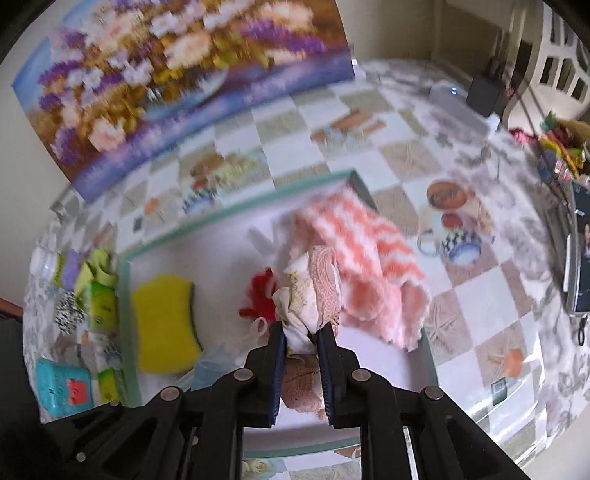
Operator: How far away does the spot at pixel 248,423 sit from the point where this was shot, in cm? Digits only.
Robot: 6.0
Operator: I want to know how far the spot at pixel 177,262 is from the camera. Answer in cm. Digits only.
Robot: 25.6
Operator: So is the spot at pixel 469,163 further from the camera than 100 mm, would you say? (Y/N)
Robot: Y
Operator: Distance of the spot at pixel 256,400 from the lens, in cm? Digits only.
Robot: 6.5
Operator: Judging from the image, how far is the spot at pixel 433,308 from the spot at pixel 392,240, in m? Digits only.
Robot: 0.082
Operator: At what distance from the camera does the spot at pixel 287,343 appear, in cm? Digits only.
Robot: 10.4
